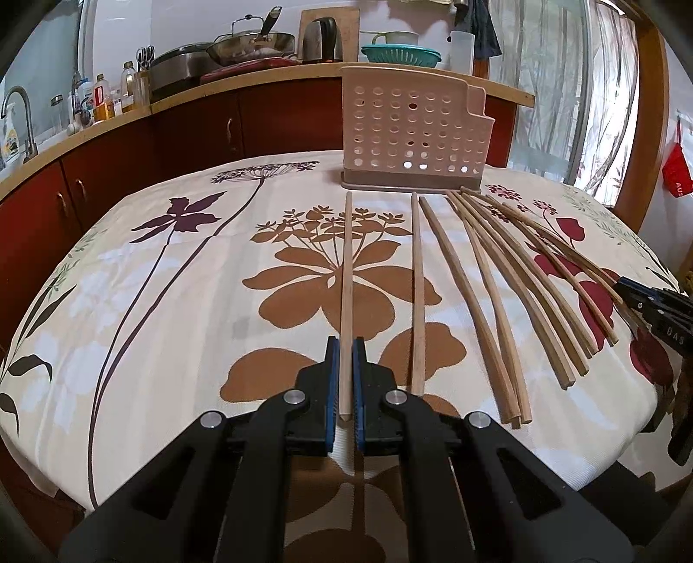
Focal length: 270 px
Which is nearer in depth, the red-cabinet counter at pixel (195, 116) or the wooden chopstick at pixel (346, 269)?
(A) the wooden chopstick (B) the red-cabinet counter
A

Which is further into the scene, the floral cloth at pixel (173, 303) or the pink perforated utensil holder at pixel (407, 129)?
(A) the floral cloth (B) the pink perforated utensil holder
B

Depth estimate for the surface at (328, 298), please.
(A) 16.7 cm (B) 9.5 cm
A

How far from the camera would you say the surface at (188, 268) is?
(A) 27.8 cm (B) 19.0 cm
B

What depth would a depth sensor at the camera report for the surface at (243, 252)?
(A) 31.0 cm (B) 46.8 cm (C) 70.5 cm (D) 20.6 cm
D

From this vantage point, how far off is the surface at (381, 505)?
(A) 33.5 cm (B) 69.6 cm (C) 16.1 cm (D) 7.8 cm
D

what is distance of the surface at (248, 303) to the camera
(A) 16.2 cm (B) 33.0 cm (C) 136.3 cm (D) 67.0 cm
A

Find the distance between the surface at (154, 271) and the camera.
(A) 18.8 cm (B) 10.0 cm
A

